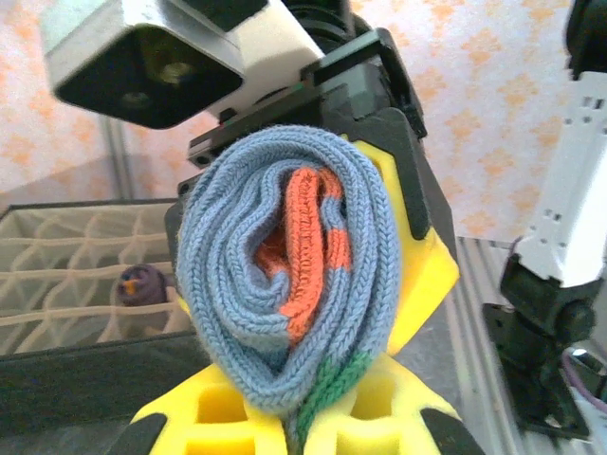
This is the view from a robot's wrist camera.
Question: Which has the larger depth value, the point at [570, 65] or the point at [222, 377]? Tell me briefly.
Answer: the point at [570, 65]

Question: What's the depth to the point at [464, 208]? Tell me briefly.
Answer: 72.0 centimetres or so.

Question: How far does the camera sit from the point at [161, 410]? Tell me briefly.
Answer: Around 6.4 centimetres.

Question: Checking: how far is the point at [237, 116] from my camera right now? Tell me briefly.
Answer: Roughly 15.5 centimetres.

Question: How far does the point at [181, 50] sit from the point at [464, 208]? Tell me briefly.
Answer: Somewhere around 71.7 centimetres.

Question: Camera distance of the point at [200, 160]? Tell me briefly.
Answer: 16.9 centimetres or so.

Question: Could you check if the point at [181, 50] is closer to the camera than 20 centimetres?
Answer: yes

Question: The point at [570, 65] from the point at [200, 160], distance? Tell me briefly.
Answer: 32.4 centimetres or so.

